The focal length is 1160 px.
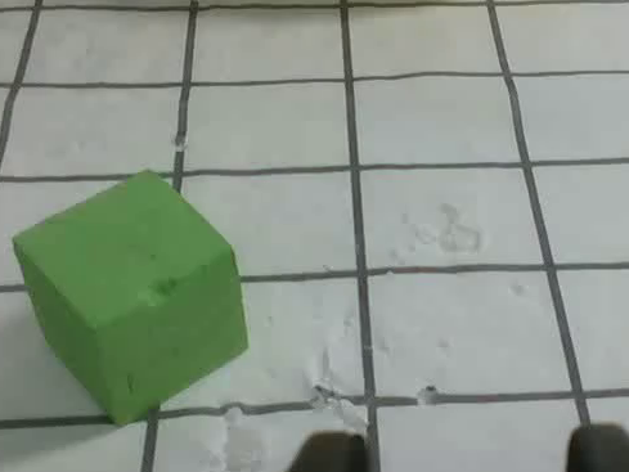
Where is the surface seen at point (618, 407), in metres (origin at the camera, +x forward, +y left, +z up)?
(0.263, -0.069, -0.039)

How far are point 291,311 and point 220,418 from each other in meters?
0.03

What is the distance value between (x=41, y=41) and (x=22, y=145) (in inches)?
1.90

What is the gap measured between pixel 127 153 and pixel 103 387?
9.1 centimetres

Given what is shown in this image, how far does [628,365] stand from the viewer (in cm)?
27.0

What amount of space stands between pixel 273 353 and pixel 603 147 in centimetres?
11.6

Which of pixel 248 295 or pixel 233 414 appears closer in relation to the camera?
pixel 233 414

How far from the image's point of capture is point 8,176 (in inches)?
12.72

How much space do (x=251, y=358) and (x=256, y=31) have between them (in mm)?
130

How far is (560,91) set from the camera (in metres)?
0.34

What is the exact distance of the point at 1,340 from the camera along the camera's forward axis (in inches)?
11.15

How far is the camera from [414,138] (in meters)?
0.33

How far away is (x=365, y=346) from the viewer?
0.28 metres

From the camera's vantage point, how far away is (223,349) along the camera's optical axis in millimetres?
271

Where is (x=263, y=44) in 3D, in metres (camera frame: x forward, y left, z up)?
(0.363, 0.016, 0.059)

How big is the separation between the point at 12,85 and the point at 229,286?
0.420 feet

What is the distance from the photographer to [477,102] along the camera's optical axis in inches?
13.38

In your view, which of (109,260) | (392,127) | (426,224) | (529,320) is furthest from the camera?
(392,127)

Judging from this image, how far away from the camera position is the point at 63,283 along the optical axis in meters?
0.25

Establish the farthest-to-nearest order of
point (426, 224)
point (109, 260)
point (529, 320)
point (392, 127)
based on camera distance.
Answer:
point (392, 127), point (426, 224), point (529, 320), point (109, 260)

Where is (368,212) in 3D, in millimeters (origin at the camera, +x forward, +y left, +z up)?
(309, -14, 6)

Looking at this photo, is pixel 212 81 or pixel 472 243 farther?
pixel 212 81
